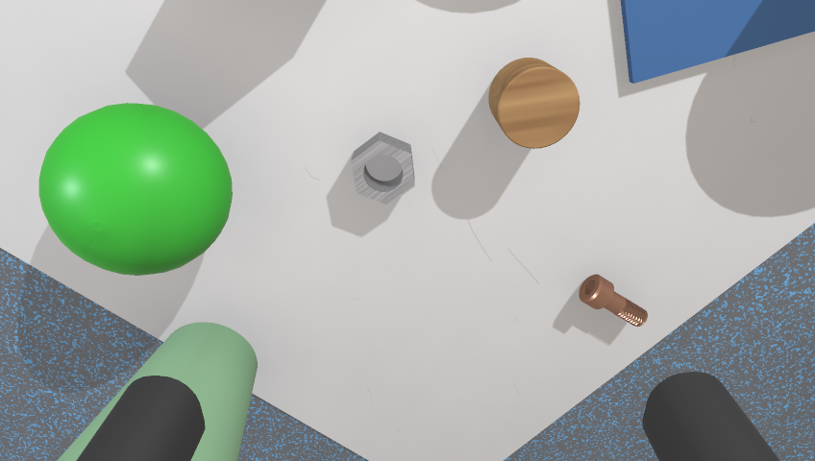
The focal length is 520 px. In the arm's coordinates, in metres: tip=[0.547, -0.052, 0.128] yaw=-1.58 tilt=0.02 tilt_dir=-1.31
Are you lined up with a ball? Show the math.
Ball: pixel (135, 188)
Where the gripper would land: (412, 155)
Gap right in the image ≈ -0.093 m
Gap up in the image ≈ 0.010 m, ignoring height (the point only appears below the landing spot because of the viewpoint)
Image right, in the arm's axes = (cos(yaw), sin(yaw)) = (cos(-1.58), sin(-1.58)) = (-0.009, -1.000)
Image up, in the arm's axes = (-sin(yaw), cos(yaw)) = (1.000, -0.009)
Move = gap right × image right + gap up × image up = -0.093 × (-0.009, -1.000) + 0.010 × (1.000, -0.009) = (0.011, 0.093) m
New position = tip + move = (0.547, -0.052) + (0.011, 0.093) = (0.558, 0.041) m
Distance to move = √(0.011² + 0.093²) = 0.094 m
Lined up (within 0.02 m)? 0.094 ≥ 0.02, so no
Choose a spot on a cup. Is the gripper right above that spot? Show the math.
Cup: pixel (209, 376)
Where the gripper would land: (412, 155)
Gap right in the image ≈ -0.094 m
Gap up in the image ≈ -0.090 m
Image right, in the arm's axes = (cos(yaw), sin(yaw)) = (cos(-1.58), sin(-1.58)) = (-0.009, -1.000)
Image up, in the arm's axes = (-sin(yaw), cos(yaw)) = (1.000, -0.009)
Move = gap right × image right + gap up × image up = -0.094 × (-0.009, -1.000) + (-0.090) × (1.000, -0.009) = (-0.089, 0.095) m
New position = tip + move = (0.547, -0.052) + (-0.089, 0.095) = (0.458, 0.043) m
Distance to move = √((-0.089)² + 0.095²) = 0.130 m
Lined up (within 0.02 m)? 0.130 ≥ 0.02, so no
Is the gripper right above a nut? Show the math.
Nut: pixel (382, 186)
Where the gripper would land: (412, 155)
Gap right in the image ≈ -0.014 m
Gap up in the image ≈ -0.012 m
Image right, in the arm's axes = (cos(yaw), sin(yaw)) = (cos(-1.58), sin(-1.58)) = (-0.009, -1.000)
Image up, in the arm's axes = (-sin(yaw), cos(yaw)) = (1.000, -0.009)
Move = gap right × image right + gap up × image up = -0.014 × (-0.009, -1.000) + (-0.012) × (1.000, -0.009) = (-0.012, 0.014) m
New position = tip + move = (0.547, -0.052) + (-0.012, 0.014) = (0.535, -0.038) m
Distance to move = √((-0.012)² + 0.014²) = 0.018 m
Lined up (within 0.02 m)? 0.018 < 0.02, so yes
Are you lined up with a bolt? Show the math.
Bolt: pixel (605, 297)
Where the gripper would land: (412, 155)
Gap right in the image ≈ 0.092 m
Gap up in the image ≈ -0.068 m
Image right, in the arm's axes = (cos(yaw), sin(yaw)) = (cos(-1.58), sin(-1.58)) = (-0.009, -1.000)
Image up, in the arm's axes = (-sin(yaw), cos(yaw)) = (1.000, -0.009)
Move = gap right × image right + gap up × image up = 0.092 × (-0.009, -1.000) + (-0.068) × (1.000, -0.009) = (-0.069, -0.091) m
New position = tip + move = (0.547, -0.052) + (-0.069, -0.091) = (0.478, -0.143) m
Distance to move = √((-0.069)² + (-0.091)²) = 0.114 m
Lined up (within 0.02 m)? 0.114 ≥ 0.02, so no
